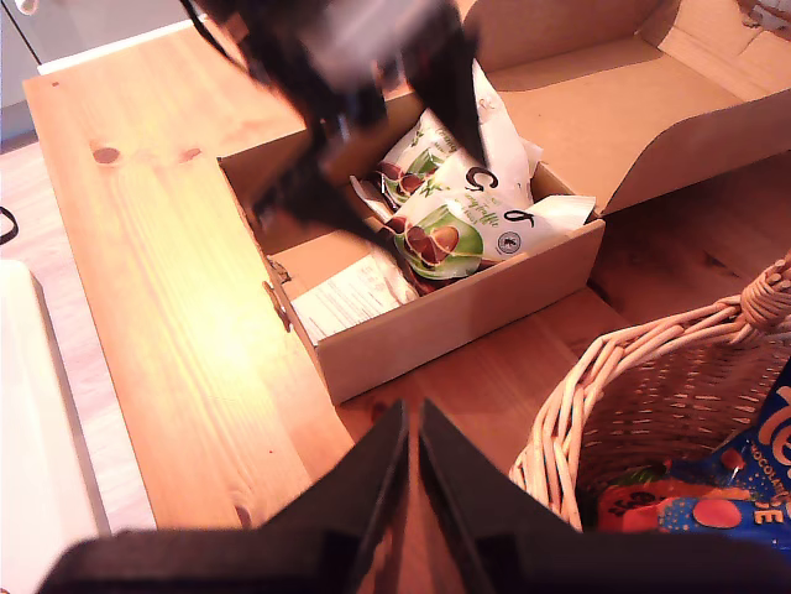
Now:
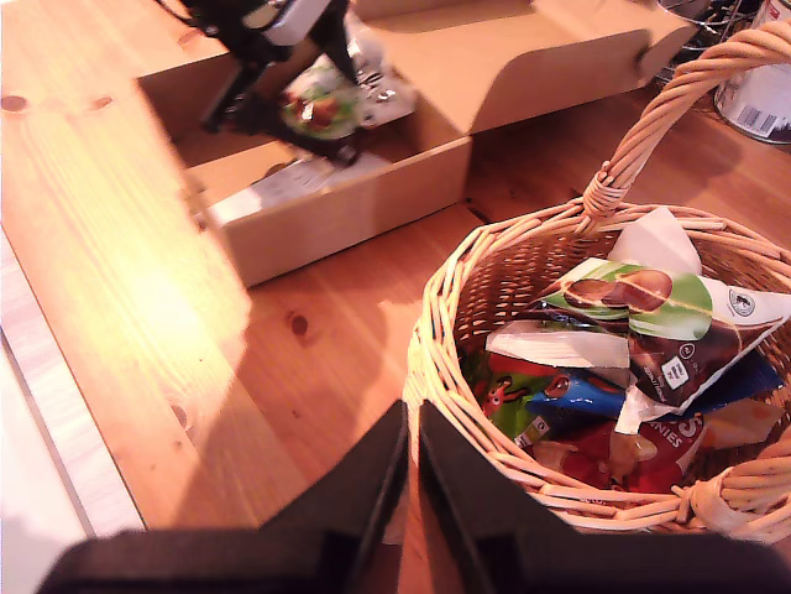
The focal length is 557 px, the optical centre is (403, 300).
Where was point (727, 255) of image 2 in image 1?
out of view
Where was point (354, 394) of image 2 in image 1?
hidden
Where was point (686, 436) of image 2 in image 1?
out of view
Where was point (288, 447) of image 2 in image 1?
hidden
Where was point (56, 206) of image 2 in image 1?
[137, 265]
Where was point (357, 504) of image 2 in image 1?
on the gripper
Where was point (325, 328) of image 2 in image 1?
hidden
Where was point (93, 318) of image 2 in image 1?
[163, 394]
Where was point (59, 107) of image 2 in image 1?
[150, 159]
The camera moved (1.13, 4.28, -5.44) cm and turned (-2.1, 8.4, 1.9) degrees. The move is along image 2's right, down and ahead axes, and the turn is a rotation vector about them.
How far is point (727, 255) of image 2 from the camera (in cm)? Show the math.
In image 1: out of view, so can't triangulate
Depth ≈ 31.1 cm
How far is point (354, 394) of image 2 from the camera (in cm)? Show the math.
In image 1: hidden, so can't triangulate
Depth ≈ 37.8 cm
